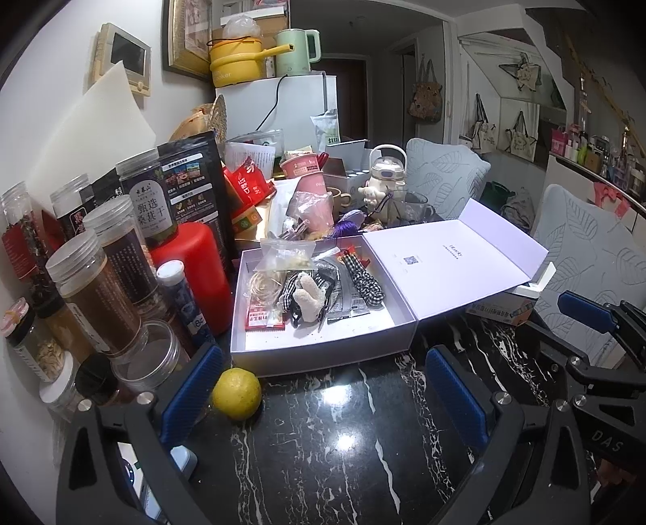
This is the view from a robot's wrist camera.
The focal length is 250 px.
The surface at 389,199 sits 47.6 cm from the camera.
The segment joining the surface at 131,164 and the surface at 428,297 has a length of 39.4 cm.
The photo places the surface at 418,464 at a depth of 18.6 cm.
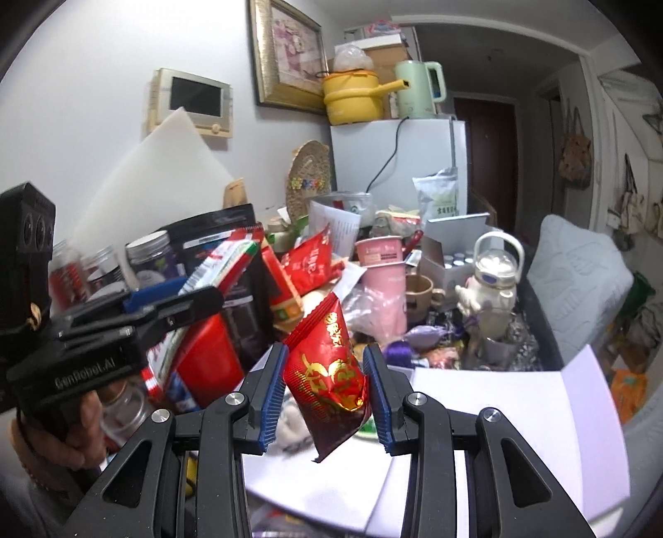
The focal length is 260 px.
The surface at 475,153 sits 278.8 cm from the camera.
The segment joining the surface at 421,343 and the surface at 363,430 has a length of 15.5 cm.
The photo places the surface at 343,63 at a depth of 65.3 cm.
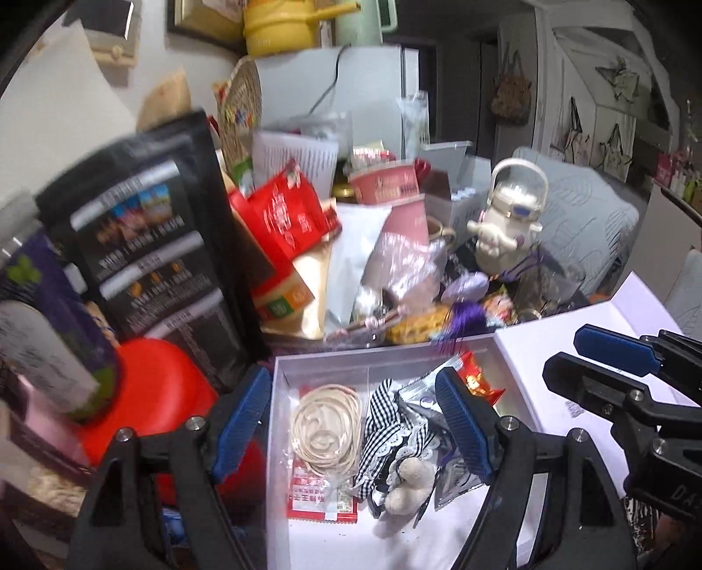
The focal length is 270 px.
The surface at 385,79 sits 60.6 cm from the camera.
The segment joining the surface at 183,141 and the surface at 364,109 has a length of 71.8 cm.
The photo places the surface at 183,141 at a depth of 13.5 cm.
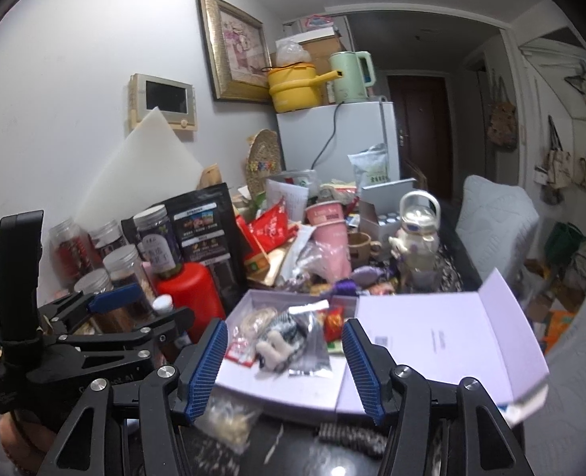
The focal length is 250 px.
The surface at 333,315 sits 39.9 cm from the camera.
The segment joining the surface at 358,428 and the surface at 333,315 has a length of 20.1 cm.
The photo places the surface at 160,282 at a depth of 36.6 cm.
